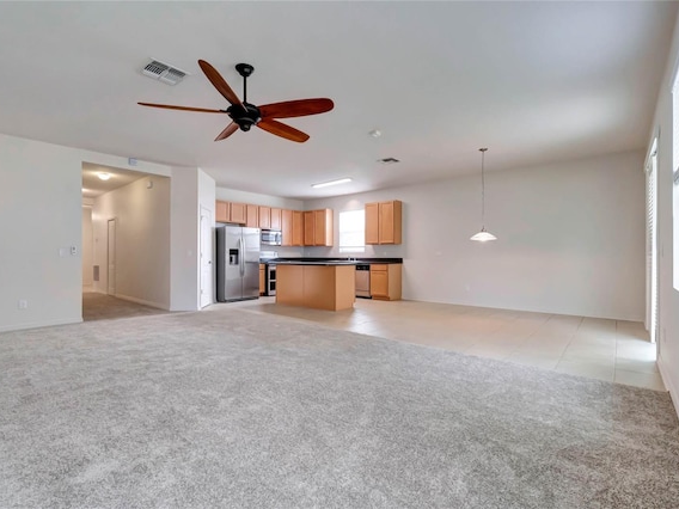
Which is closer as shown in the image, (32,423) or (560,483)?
(560,483)

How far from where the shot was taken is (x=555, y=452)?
70.7 inches

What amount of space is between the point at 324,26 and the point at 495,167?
5.00m

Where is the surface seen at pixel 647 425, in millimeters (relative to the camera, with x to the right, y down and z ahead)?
(1910, 1064, 2062)

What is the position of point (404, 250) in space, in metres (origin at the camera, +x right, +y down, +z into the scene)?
(1.58, -0.10, 8.19)

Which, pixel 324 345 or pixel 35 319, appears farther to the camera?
pixel 35 319

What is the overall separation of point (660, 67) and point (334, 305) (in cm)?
523

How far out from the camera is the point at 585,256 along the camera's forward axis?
572 cm

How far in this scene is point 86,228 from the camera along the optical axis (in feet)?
34.2

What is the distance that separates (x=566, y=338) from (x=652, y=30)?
3.28 metres

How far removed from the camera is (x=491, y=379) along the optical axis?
112 inches

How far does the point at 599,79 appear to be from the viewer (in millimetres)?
3140

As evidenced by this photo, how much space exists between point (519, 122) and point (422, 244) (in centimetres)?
394

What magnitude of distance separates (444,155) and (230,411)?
4.94 meters

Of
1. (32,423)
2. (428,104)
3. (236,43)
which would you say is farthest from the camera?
(428,104)

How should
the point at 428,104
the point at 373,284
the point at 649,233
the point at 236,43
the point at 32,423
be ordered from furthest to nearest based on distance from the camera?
the point at 373,284 > the point at 649,233 > the point at 428,104 > the point at 236,43 > the point at 32,423

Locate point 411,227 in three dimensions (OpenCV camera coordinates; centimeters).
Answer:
(172, -64, 802)

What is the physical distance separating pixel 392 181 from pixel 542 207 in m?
2.98

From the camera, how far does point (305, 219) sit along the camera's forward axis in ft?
32.9

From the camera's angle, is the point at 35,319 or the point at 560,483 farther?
the point at 35,319

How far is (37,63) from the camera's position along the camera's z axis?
2984 mm

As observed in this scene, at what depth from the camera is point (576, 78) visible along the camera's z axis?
3.12 meters

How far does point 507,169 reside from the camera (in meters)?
6.47
